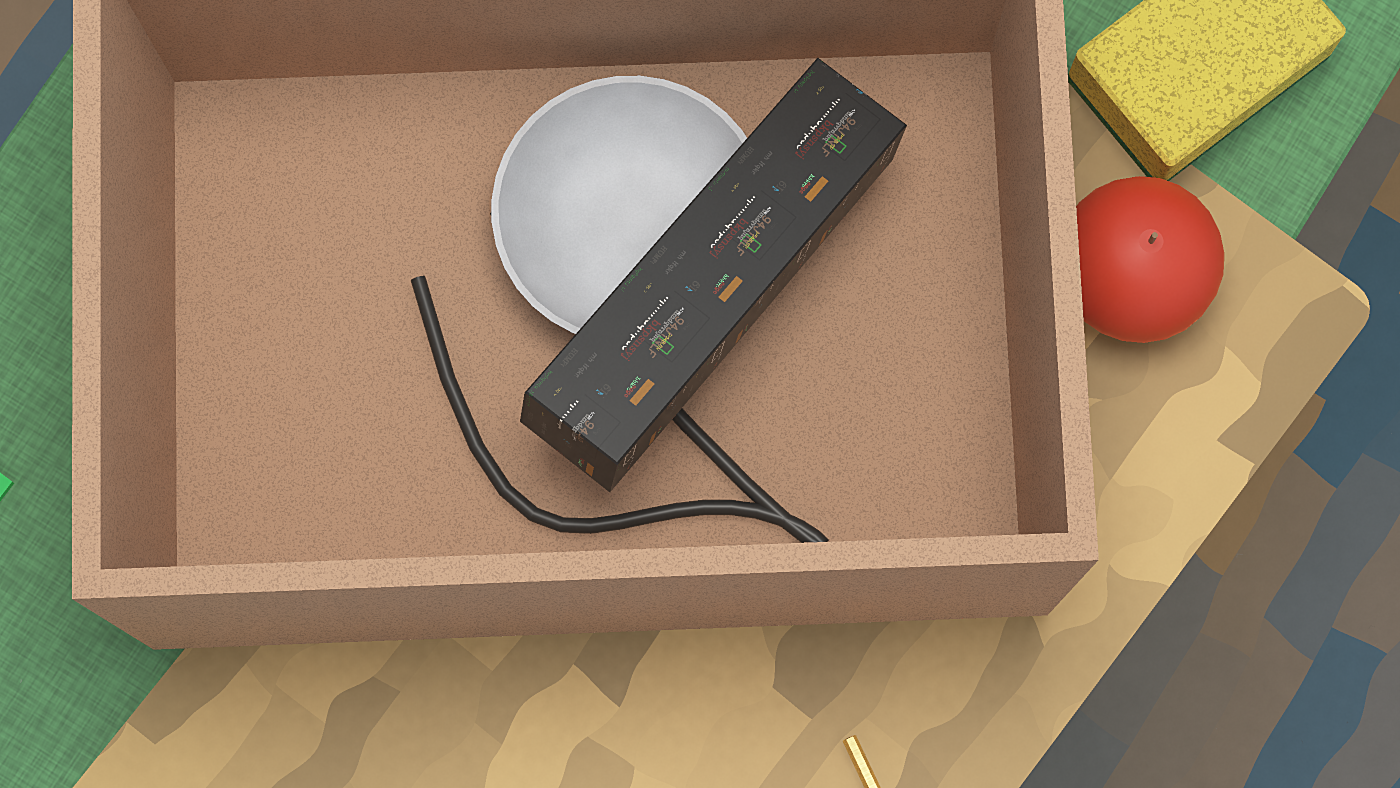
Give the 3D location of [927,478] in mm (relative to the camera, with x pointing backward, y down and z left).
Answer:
(-1300, 36, -97)

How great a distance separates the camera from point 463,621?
1.24 m

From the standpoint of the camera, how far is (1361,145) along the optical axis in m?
2.10

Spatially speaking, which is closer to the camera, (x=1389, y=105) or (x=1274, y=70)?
(x=1274, y=70)

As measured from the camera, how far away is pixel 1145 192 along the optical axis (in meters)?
1.27

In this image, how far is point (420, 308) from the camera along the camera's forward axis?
4.295 feet

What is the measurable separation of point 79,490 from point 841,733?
1.132ft

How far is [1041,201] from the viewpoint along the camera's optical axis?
3.841 ft

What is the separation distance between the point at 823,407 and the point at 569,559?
0.21 metres

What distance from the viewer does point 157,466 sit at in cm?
125.4

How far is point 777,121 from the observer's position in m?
1.26

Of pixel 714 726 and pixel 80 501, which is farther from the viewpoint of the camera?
pixel 714 726

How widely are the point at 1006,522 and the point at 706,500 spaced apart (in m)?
0.13

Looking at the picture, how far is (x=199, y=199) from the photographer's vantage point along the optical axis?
1.32 metres

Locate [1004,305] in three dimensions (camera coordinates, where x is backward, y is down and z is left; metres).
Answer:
(-1.315, -0.038, -0.132)

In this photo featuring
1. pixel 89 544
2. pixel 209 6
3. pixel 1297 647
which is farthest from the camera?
pixel 1297 647

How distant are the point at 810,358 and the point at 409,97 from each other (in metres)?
0.21

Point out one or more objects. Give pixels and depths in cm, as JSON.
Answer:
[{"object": "box", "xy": [711, 275], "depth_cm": 123.3}, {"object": "bowl", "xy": [601, 186], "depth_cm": 132.1}]
